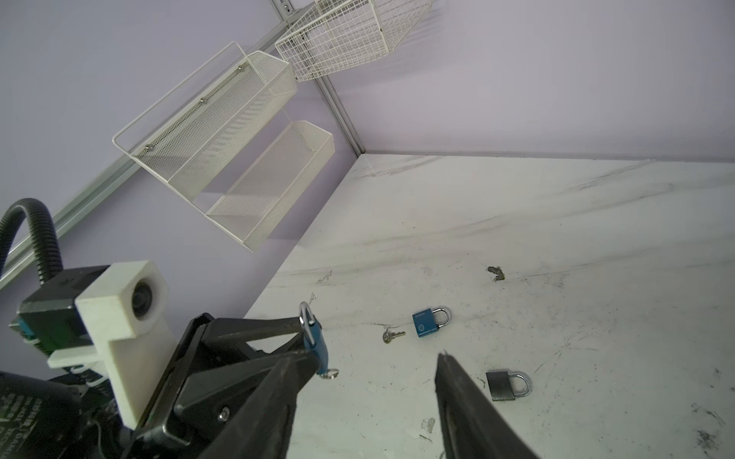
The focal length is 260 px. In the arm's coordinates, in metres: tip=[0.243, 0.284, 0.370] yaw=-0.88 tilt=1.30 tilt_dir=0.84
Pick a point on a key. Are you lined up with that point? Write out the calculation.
Key: pixel (389, 335)
Spot straight below the gripper: below the image
Error right in the image ≈ -0.122 m
Error up in the image ≈ 0.167 m
Image right, in the arm's axes = (cos(yaw), sin(yaw)) = (cos(-0.88), sin(-0.88)) = (0.637, -0.771)
Image up, in the arm's axes = (-sin(yaw), cos(yaw)) = (0.771, 0.637)
Move = error right × image right + error up × image up = -0.122 × (0.637, -0.771) + 0.167 × (0.771, 0.637) = (0.051, 0.200) m
Target = tip + move = (0.243, 0.284) + (0.051, 0.200) = (0.294, 0.484) m
Length of the move = √(0.051² + 0.200²) = 0.206 m
Lined up (within 0.02 m)? 0.206 ≥ 0.02, so no
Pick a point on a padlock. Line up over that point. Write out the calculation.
Padlock: pixel (425, 322)
Spot straight below the gripper: below the image
Error right in the image ≈ -0.049 m
Error up in the image ≈ 0.169 m
Image right, in the arm's axes = (cos(yaw), sin(yaw)) = (cos(-0.88), sin(-0.88)) = (0.637, -0.771)
Image up, in the arm's axes = (-sin(yaw), cos(yaw)) = (0.771, 0.637)
Move = error right × image right + error up × image up = -0.049 × (0.637, -0.771) + 0.169 × (0.771, 0.637) = (0.099, 0.145) m
Target = tip + move = (0.243, 0.284) + (0.099, 0.145) = (0.342, 0.429) m
Length of the move = √(0.099² + 0.145²) = 0.176 m
Lined up to begin with (within 0.02 m)? 0.176 ≥ 0.02, so no
